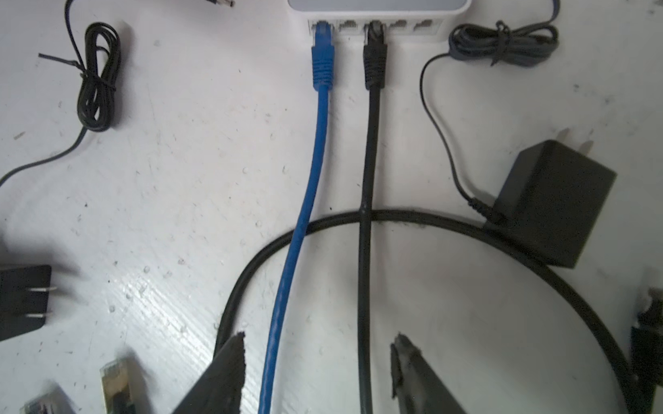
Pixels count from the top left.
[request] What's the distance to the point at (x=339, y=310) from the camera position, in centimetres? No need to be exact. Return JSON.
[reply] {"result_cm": 16}
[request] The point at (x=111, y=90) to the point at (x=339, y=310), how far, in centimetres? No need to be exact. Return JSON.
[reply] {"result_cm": 19}
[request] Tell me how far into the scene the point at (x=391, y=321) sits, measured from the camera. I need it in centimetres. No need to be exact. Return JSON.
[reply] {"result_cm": 15}
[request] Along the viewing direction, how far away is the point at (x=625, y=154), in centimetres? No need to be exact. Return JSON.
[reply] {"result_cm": 16}
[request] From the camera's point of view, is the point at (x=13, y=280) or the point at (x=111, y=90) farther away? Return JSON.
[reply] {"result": "point at (x=111, y=90)"}
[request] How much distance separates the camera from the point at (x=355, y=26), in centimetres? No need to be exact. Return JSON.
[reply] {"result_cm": 16}
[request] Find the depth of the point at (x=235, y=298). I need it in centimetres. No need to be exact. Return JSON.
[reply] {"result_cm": 15}
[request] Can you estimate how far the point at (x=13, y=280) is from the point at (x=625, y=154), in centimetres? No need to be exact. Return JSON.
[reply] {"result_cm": 34}
